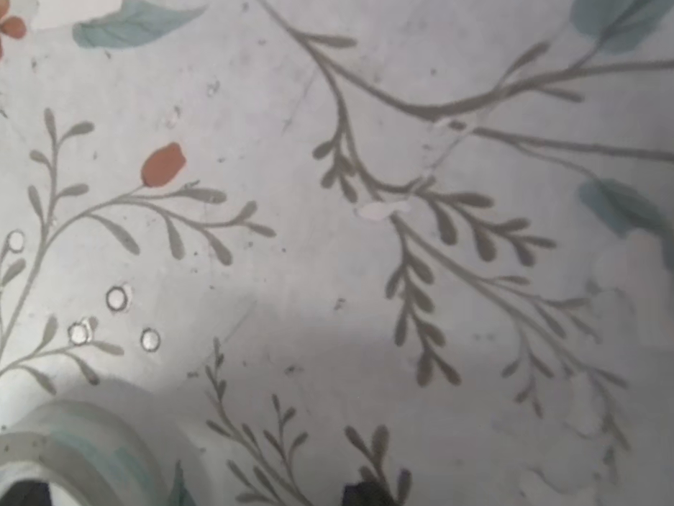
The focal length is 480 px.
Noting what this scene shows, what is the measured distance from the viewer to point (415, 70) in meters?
0.108

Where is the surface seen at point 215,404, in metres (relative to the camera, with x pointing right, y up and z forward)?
(-0.028, -0.032, 0.108)

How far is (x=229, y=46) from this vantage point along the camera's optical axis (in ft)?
0.345

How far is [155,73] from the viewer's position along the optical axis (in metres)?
0.104

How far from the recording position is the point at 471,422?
110 millimetres

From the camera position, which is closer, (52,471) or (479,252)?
(52,471)

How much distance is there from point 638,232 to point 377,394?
5.6 centimetres

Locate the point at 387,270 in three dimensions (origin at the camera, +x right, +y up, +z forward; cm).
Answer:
(0.9, -0.3, 10.9)

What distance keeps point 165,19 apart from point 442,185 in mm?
69

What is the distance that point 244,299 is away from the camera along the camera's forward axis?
0.107 metres

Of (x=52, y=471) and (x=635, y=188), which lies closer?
(x=52, y=471)

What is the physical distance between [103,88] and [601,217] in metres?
0.106

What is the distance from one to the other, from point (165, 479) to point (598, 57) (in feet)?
0.395

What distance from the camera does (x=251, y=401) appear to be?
10.8 cm

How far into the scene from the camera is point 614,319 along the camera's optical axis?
0.363 feet

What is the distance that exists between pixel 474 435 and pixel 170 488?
0.216 ft

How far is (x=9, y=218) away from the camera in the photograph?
0.103m

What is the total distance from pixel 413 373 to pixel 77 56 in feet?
0.332

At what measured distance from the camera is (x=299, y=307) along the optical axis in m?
0.108

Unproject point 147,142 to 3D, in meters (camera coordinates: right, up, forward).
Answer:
(-0.043, 0.024, 0.105)
